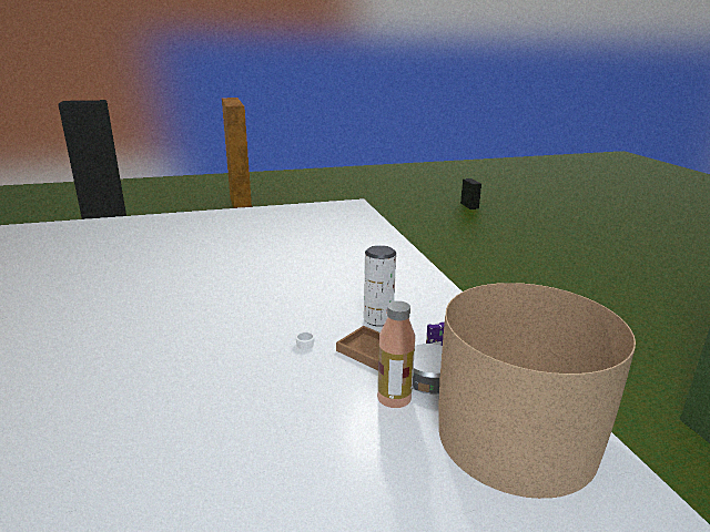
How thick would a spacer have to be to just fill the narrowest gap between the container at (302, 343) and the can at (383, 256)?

106 mm

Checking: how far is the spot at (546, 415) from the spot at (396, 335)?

211 mm

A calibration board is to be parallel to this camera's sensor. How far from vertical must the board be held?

24°

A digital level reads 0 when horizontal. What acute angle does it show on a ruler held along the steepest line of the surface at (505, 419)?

89°

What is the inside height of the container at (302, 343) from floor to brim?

12 mm

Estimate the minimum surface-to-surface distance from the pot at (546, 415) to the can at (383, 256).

208 mm

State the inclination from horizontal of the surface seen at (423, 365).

1°

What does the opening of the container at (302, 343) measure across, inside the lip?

25 mm

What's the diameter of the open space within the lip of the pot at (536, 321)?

202 mm

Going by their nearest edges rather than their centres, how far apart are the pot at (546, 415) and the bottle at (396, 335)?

43 mm

